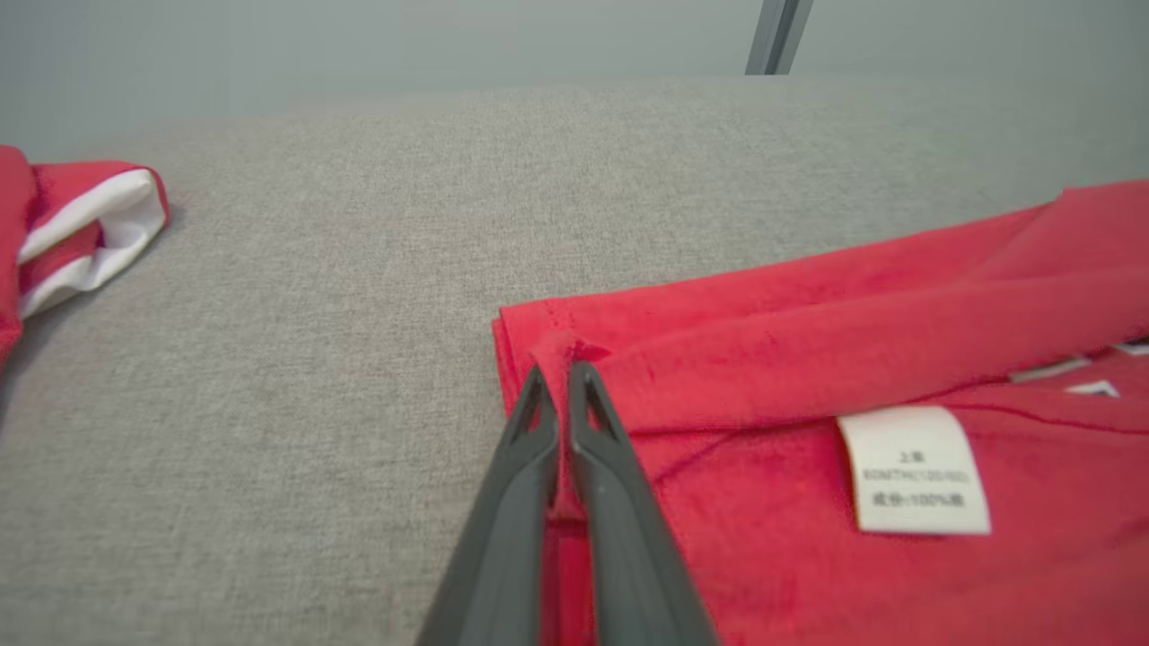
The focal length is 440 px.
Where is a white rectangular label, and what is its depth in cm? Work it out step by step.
Position in the image: (919, 496)
Edges: (901, 406), (926, 533)
Apparent size = √((926 − 901)² + (533 − 406)²) = 129 px
True size ≈ 3.0 cm
Depth = focal length × true size ÷ apparent size = 440 × 3.0 ÷ 129 = 10.2 cm
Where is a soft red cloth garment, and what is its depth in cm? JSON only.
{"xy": [916, 586], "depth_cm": 8.8}
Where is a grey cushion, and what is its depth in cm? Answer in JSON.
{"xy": [253, 415], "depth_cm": 12.1}
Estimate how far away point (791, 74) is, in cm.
58.4
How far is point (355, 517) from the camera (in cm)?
10.4
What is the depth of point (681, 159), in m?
0.202
